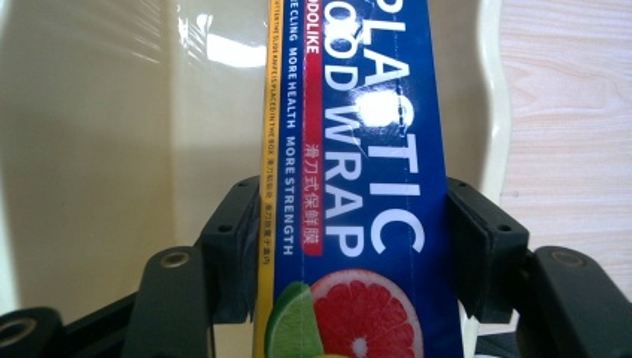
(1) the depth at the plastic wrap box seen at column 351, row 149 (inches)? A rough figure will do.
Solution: 4
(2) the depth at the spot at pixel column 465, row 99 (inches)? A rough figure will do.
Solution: 5
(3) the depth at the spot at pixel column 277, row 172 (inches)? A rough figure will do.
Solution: 3
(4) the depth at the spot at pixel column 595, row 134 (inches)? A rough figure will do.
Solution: 12
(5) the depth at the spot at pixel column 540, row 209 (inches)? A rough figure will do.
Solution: 12
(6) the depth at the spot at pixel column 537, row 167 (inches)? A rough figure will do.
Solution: 12
